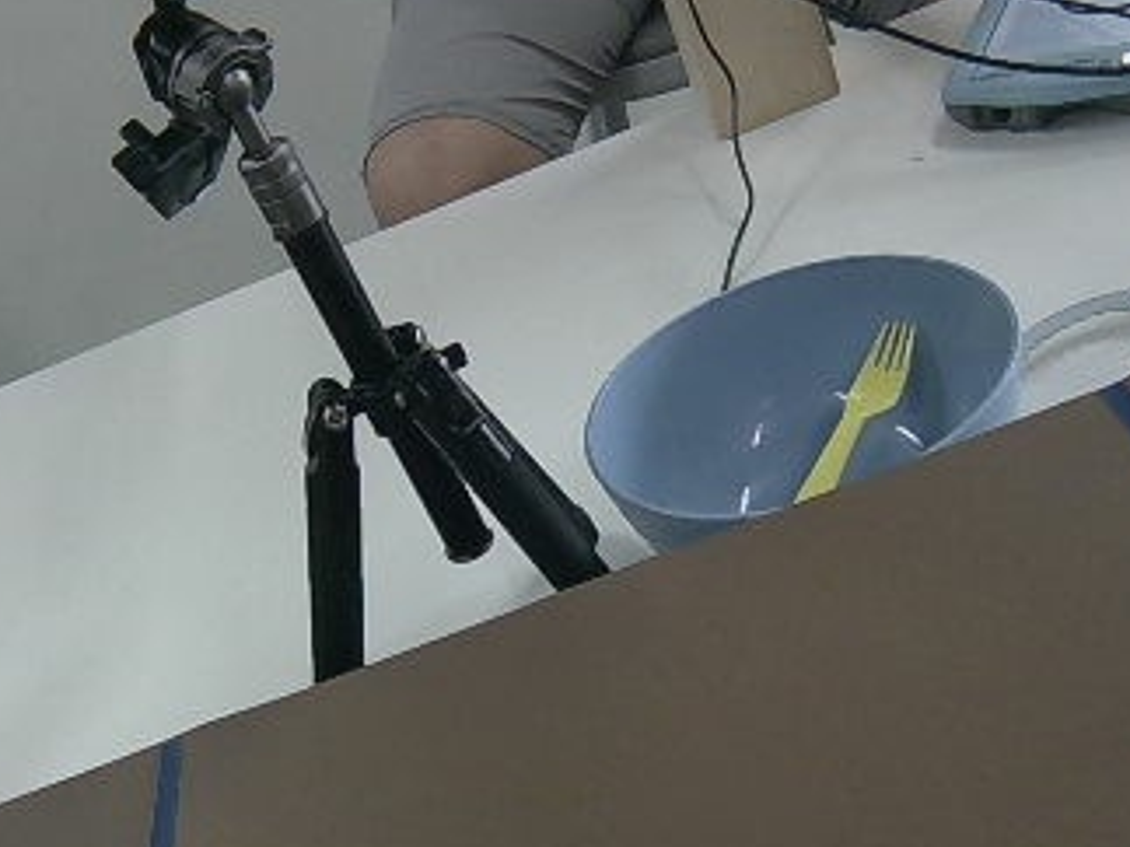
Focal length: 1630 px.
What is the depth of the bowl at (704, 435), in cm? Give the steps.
Real span ≈ 19.6 cm
Opposite edges: (588, 460), (1012, 306)
Apparent span = √((1012 - 588)² + (460 - 306)²) = 451 px
Distance = focal length · real span / apparent span = 1630 · 19.6 / 451 = 70.8 cm
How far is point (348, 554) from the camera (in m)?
0.691
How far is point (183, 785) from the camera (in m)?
0.640
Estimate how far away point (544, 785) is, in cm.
56.7
